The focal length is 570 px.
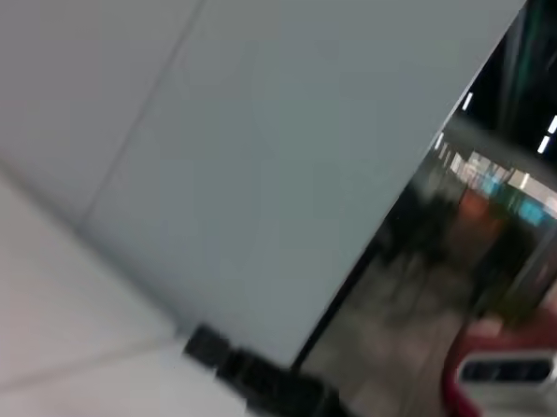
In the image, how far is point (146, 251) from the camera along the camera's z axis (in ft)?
2.734

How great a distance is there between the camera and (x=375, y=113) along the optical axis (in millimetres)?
729

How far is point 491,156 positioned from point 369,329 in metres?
1.066

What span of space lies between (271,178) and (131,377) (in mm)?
321

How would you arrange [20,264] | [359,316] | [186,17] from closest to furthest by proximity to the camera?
[20,264], [186,17], [359,316]

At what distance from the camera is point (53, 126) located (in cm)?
88.2

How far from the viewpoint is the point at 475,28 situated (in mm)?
694

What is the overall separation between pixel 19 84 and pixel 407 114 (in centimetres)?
59.9

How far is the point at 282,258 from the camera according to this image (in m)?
0.768

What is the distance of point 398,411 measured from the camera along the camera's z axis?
2651 millimetres

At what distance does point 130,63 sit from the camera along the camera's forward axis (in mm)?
833

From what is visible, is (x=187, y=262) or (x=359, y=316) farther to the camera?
(x=359, y=316)

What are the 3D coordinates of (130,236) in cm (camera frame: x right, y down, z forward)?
(-21.9, 4.2, 84.3)

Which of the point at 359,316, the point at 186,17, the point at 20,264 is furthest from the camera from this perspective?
the point at 359,316

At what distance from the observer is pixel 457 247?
2822 mm

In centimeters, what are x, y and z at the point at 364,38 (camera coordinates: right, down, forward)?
(10.9, -21.7, 72.9)

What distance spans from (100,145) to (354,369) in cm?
211.0

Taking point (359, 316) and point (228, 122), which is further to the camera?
point (359, 316)

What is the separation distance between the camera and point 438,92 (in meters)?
0.708

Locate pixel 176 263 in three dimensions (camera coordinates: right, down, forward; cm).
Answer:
(-14.7, 7.9, 81.6)

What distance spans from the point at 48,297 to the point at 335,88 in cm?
42.8

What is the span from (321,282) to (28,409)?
40.0 centimetres
